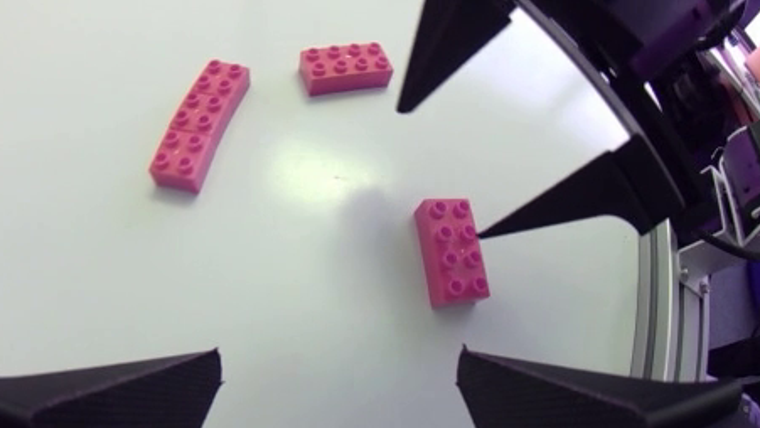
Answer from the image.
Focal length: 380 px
Operator: If a sheet slid horizontally across the camera's lens and covered the long red brick at (x=199, y=125) before the red four-by-two brick at (x=450, y=251), which side did it come in from, right or left?
Robot: left
Operator: When passing the red four-by-two brick at (x=450, y=251) over to the long red brick at (x=199, y=125), does the object travel leftward in the photo?
Robot: yes
